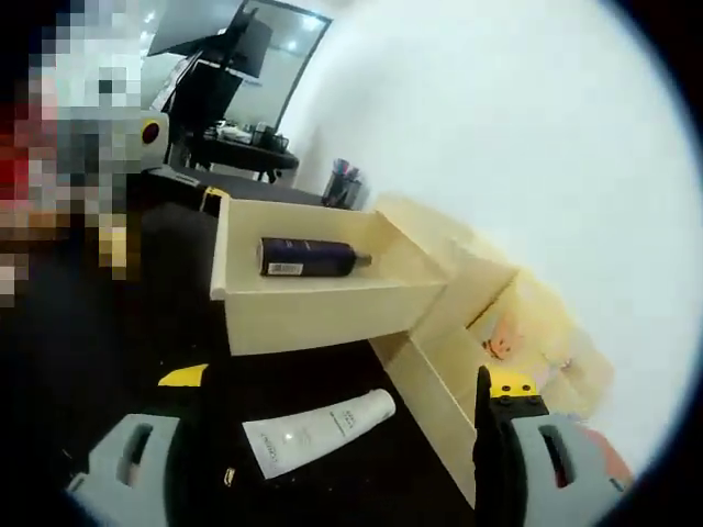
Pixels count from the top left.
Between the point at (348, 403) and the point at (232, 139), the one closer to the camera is the point at (348, 403).
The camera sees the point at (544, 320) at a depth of 0.184m.
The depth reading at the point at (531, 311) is 0.201m.
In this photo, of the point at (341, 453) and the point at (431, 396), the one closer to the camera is the point at (341, 453).
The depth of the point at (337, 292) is 0.127m.
